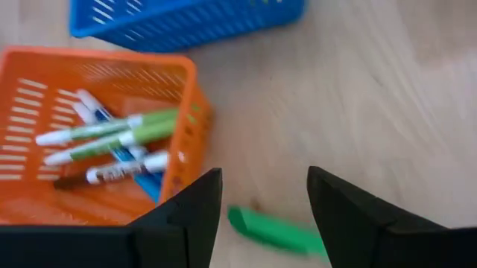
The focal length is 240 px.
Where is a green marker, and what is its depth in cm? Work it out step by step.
Location: (276, 234)
Edges: (273, 246), (281, 220)
Apparent size = sqrt((281 - 273)^2 + (246 - 220)^2) = 27 px
True size: about 1.7 cm
Depth = focal length * true size / apparent size = 240 * 1.7 / 27 = 15.1 cm
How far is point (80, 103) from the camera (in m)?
0.200
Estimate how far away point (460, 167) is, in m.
0.136
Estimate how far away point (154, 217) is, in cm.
6.2
